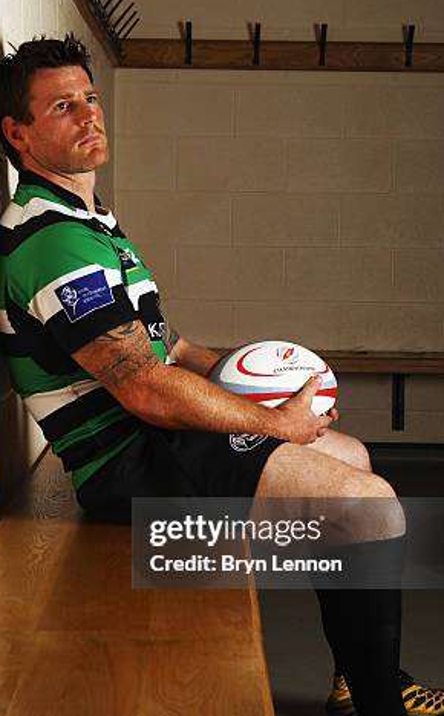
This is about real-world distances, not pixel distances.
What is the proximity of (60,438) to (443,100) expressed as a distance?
4251 millimetres

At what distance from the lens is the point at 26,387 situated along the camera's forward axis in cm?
255

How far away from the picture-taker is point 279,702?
3.08 meters

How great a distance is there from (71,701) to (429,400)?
490 cm

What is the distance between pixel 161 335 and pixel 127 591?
2.62 ft

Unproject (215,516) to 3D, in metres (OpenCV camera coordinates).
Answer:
(-0.01, 0.32, 2.46)

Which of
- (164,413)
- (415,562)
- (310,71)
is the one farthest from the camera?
(310,71)

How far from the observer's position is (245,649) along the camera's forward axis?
185 cm

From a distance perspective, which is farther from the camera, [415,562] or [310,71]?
[310,71]

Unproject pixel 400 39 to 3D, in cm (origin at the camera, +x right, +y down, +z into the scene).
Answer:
(90, -161, 627)

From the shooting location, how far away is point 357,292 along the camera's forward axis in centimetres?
632

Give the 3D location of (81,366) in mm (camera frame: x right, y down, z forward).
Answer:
(-269, 16, 2374)

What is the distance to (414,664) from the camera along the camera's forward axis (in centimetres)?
335

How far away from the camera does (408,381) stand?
6.34m

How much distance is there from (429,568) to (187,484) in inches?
88.4

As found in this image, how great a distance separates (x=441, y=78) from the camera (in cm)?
624

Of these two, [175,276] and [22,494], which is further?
[175,276]

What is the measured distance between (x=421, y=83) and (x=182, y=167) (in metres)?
1.27

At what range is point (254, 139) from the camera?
246 inches

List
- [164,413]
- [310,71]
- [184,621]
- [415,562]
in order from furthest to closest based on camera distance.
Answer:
[310,71] > [415,562] > [164,413] > [184,621]

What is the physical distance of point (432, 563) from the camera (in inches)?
178

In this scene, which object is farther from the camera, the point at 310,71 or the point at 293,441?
the point at 310,71

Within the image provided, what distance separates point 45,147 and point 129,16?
12.5ft
